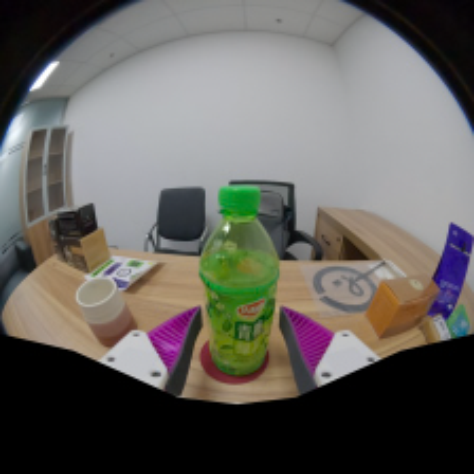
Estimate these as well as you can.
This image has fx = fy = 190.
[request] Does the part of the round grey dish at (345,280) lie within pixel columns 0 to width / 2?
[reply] no
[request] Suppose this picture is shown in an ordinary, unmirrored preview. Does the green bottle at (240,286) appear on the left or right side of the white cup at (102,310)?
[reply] right
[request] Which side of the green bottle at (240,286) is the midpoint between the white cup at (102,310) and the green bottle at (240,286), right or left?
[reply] left
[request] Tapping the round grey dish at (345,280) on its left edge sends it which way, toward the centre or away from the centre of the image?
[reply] away from the centre
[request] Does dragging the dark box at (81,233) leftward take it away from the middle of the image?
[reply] yes
